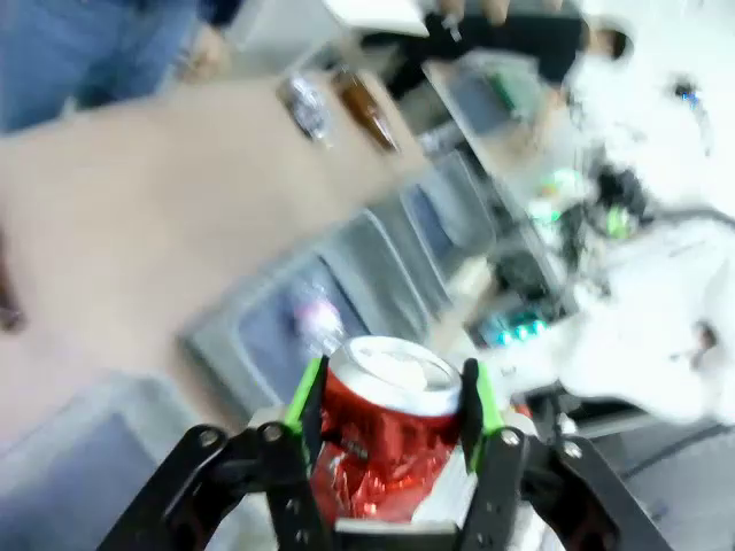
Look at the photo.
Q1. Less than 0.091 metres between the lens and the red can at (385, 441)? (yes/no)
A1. no

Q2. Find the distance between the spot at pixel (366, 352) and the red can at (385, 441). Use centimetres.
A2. 3.3 centimetres

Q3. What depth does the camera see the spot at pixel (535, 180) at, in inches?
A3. 81.9 inches

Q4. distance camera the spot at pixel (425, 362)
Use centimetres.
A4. 15.5 centimetres

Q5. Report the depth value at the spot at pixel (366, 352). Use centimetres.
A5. 14.9 centimetres

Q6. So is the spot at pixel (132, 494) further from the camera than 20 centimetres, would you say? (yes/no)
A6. yes

